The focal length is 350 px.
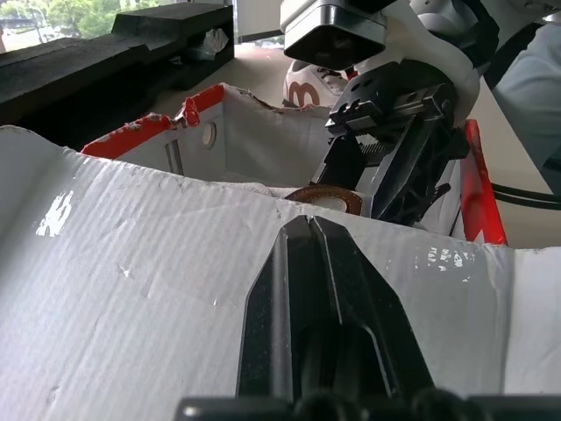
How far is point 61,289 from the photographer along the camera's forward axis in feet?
0.41

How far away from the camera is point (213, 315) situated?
0.11 metres

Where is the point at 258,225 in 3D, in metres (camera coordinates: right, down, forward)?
(-0.008, 0.005, 0.125)

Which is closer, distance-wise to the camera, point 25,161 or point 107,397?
point 107,397

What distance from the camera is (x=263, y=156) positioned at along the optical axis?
29.6 cm

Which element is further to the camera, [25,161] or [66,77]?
[66,77]

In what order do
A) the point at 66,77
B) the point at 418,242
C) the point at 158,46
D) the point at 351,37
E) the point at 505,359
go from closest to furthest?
the point at 505,359
the point at 418,242
the point at 351,37
the point at 66,77
the point at 158,46

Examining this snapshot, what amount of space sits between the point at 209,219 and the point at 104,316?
49 mm

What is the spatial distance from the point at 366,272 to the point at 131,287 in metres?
0.09

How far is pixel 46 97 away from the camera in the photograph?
10.63 inches

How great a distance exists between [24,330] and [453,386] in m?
0.14

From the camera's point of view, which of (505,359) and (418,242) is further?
(418,242)

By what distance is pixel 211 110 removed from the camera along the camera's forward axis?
272mm

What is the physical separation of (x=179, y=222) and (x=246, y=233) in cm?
2.8

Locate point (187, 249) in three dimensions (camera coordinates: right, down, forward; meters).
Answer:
(-0.034, 0.014, 0.125)

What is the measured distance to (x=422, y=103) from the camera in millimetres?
154

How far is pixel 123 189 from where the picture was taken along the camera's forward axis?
148 mm

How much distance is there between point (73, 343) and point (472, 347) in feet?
0.41

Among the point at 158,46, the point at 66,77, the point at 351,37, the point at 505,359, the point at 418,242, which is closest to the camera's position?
the point at 505,359

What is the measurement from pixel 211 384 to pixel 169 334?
0.070 ft

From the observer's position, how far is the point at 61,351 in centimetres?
11.3

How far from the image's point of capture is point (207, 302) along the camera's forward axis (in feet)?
0.37

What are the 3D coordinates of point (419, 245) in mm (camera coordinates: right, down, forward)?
(47, 11, 115)
